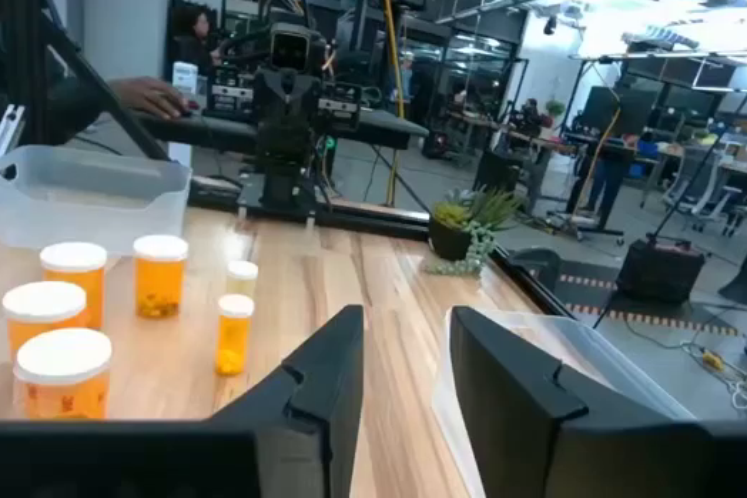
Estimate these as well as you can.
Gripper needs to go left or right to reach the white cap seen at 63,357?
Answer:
left
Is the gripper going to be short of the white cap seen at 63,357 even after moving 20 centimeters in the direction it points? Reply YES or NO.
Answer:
NO
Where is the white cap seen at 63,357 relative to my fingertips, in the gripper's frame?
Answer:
left 18.0 centimeters; down 9.2 centimeters; forward 12.0 centimeters
